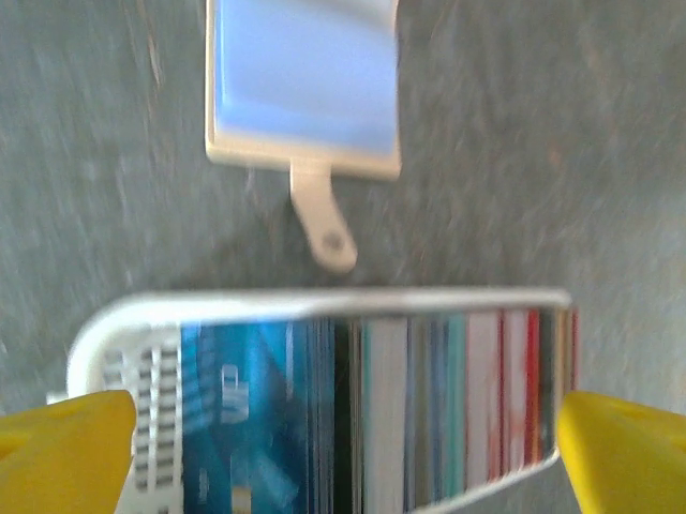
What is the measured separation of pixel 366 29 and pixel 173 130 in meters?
0.113

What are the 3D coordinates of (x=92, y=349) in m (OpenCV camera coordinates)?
(-0.076, 0.029, 0.125)

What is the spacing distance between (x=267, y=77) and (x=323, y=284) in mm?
101

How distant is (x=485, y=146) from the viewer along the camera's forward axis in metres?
0.283

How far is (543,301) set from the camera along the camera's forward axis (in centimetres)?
24.9

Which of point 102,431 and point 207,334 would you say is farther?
point 207,334

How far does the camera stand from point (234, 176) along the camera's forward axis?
0.187 meters

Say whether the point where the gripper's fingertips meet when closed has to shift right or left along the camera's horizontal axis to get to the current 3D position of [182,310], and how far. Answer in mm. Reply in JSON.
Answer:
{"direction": "left", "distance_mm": 54}

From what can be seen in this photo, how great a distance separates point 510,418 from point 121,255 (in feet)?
0.650

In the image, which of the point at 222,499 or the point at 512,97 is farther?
the point at 512,97

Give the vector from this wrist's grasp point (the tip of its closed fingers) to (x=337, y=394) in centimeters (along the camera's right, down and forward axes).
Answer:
(-0.4, 1.9, 6.8)

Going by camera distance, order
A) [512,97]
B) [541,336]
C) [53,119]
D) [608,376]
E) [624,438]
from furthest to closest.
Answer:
[608,376] → [512,97] → [541,336] → [53,119] → [624,438]

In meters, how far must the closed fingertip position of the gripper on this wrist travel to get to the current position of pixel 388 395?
0.081

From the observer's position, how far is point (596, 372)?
0.368 m

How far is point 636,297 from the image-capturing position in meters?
0.413

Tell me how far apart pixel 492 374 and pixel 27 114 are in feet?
0.729

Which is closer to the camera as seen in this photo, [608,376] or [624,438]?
[624,438]

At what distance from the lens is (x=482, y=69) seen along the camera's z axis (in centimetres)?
28.1

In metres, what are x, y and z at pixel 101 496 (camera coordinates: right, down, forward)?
(-0.048, 0.047, 0.081)

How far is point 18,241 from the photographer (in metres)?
0.145

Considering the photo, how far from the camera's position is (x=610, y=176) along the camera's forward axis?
38.2cm

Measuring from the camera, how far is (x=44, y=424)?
73 millimetres

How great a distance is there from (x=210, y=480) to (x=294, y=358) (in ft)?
0.208

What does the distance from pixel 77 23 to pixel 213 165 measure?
69 millimetres

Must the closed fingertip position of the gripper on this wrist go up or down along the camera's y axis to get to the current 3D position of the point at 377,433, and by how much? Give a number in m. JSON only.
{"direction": "down", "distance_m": 0.037}

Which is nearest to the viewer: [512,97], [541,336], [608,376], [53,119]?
[53,119]

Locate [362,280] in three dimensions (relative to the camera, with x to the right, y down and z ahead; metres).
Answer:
(0.008, 0.014, 0.227)
